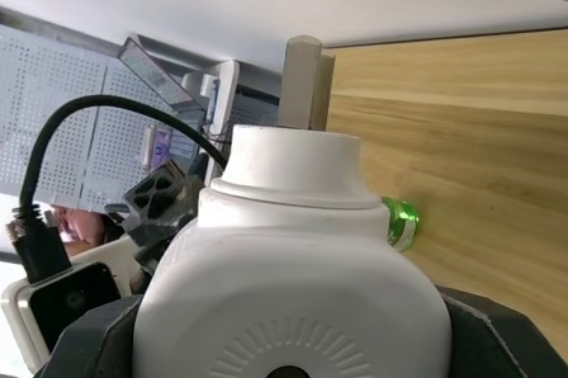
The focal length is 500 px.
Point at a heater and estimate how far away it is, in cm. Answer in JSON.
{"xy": [290, 369], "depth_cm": 8.8}
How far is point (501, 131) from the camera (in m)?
0.382
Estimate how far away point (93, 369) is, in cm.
7.1
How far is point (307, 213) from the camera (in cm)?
8.6
